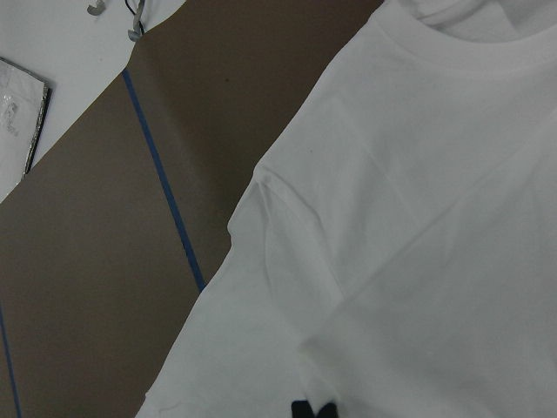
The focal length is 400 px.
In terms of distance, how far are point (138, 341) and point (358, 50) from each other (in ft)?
1.224

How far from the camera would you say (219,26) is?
412mm

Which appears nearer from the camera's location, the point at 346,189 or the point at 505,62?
the point at 505,62

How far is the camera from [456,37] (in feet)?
0.949

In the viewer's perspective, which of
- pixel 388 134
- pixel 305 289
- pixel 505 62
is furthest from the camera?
pixel 305 289

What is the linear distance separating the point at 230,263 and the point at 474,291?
0.699ft

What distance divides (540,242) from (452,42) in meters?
0.151

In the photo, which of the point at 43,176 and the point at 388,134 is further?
the point at 43,176

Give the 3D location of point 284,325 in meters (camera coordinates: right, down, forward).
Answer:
(0.004, 0.102, 0.349)

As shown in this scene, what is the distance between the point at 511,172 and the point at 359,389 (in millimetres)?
176

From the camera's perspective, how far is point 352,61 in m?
0.328

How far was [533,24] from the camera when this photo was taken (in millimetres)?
265

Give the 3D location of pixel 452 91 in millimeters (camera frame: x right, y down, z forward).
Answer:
(124, -84, 288)

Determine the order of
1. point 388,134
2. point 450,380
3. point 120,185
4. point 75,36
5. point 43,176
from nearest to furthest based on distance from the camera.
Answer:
point 450,380
point 388,134
point 120,185
point 43,176
point 75,36

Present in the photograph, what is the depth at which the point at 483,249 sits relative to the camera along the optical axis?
0.869ft

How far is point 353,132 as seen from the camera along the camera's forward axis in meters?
0.326

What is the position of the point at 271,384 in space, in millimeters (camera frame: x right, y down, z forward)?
(-7, 155, 352)

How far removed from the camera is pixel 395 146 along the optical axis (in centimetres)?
30.8

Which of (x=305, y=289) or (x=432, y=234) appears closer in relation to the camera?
(x=432, y=234)

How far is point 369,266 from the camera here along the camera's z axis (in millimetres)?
312

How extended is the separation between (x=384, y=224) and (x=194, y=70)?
0.262m

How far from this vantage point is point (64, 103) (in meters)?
0.740

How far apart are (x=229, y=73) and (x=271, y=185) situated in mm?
127
